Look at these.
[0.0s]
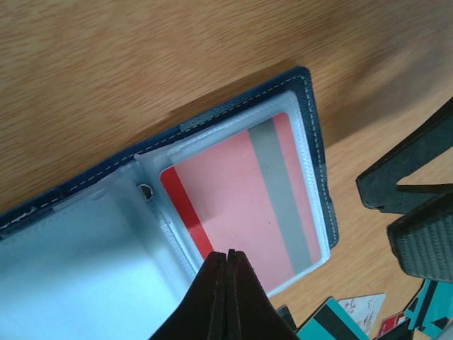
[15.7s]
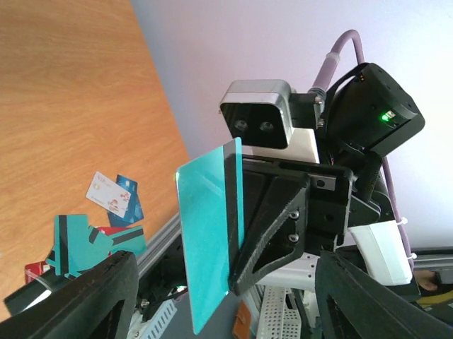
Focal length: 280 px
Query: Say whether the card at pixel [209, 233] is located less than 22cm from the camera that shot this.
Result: Yes.
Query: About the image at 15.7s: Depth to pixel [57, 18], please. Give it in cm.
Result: Around 48.0cm.
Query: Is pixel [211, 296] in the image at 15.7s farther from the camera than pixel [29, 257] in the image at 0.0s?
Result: Yes.
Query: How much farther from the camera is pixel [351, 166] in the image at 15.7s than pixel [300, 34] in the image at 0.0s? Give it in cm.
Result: 15.8cm.
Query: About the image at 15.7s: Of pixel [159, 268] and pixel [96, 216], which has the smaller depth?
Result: Pixel [96, 216].
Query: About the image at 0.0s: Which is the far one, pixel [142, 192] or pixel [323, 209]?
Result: Pixel [323, 209].
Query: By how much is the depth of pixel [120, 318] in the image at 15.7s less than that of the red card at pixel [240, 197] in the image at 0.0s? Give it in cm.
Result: 2.6cm.
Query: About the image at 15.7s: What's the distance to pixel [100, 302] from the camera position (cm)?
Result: Around 7.3cm.
